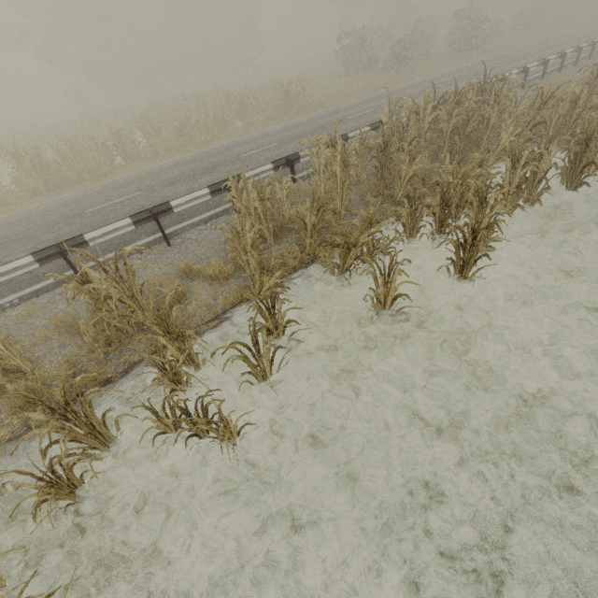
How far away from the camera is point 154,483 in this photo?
4.02 metres

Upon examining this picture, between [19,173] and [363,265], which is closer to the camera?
[363,265]

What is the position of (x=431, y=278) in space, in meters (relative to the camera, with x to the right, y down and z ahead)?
(2.79, -0.42, 6.31)

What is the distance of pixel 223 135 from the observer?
16.3 m

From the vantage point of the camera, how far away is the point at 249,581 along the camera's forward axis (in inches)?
124

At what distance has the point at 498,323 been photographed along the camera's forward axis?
5.18m

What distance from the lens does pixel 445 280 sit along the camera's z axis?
6203 millimetres

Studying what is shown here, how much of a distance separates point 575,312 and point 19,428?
884cm

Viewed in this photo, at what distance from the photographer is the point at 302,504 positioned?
3592 mm

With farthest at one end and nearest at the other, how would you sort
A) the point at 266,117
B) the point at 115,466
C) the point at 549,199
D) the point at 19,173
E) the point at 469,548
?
1. the point at 266,117
2. the point at 19,173
3. the point at 549,199
4. the point at 115,466
5. the point at 469,548

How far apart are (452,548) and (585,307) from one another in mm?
4506

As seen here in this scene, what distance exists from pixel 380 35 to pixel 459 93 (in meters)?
32.2

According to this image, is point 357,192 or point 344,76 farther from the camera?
point 344,76

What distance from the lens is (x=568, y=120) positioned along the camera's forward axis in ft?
27.5

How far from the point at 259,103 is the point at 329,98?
4961 millimetres

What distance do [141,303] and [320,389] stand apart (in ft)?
10.5

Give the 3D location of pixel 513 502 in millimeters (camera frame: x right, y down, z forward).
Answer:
(2373, 2249, 3309)

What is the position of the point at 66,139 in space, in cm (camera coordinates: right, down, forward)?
(-1027, -705, 1323)

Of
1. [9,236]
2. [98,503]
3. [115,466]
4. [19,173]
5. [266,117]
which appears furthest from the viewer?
[266,117]

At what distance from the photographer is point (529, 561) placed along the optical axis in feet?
9.66

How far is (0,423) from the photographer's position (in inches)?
169

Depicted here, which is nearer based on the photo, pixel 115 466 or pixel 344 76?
pixel 115 466
